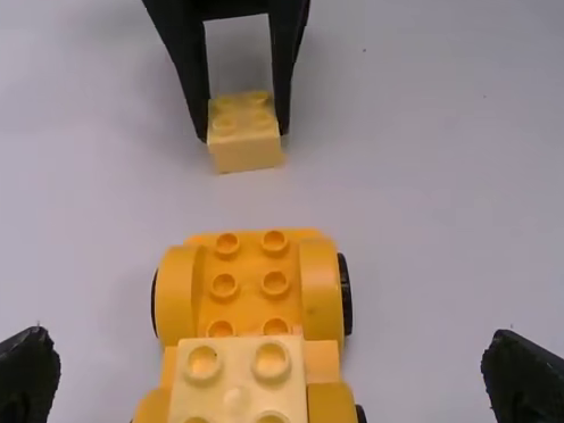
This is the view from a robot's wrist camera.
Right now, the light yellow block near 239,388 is 1.5 centimetres from the gripper tips.
